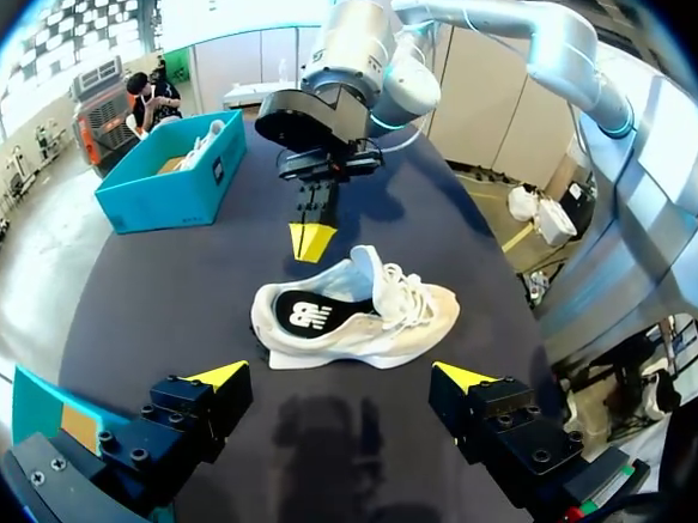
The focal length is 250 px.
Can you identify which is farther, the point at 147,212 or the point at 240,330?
the point at 147,212

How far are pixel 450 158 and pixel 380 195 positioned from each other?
2079 mm

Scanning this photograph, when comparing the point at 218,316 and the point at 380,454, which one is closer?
the point at 380,454

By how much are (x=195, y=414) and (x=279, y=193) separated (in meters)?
0.56

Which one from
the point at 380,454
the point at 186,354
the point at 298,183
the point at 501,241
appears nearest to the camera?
the point at 380,454

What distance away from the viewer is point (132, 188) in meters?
0.36

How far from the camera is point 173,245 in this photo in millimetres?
432

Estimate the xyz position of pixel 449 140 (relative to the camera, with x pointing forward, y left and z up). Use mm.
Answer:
(2074, -955, 1151)

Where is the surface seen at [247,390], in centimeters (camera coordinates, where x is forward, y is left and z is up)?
(9.0, 4.2, -5.4)

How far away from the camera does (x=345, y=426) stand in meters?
0.27

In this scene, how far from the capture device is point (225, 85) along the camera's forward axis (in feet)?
6.02

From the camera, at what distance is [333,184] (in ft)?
0.77

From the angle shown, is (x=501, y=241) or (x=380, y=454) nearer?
(x=380, y=454)

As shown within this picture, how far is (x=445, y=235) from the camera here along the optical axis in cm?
52.0

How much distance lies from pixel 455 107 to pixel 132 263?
241.7cm

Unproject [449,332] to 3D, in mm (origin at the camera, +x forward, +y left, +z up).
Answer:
(374, -162, -112)

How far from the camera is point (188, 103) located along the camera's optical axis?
2.70 m

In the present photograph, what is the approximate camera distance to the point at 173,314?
1.122 feet

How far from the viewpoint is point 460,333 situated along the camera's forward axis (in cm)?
37.4

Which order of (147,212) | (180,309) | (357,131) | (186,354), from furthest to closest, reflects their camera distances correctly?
(147,212) > (180,309) > (186,354) > (357,131)

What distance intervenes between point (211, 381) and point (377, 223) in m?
0.47

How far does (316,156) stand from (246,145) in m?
0.59

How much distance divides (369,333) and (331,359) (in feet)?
0.29
